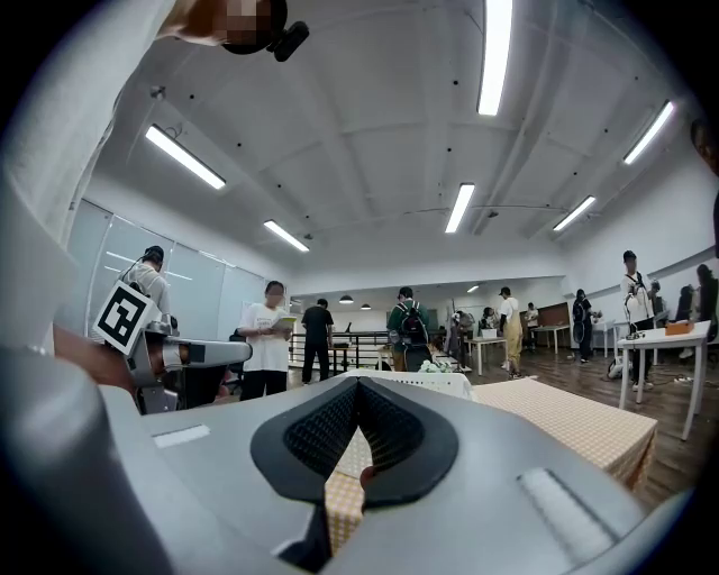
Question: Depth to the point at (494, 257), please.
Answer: Maybe 3.39 metres.

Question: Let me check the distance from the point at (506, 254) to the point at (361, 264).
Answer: Around 3.65 metres, point to point.

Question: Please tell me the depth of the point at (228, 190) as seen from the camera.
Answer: About 2.45 metres.

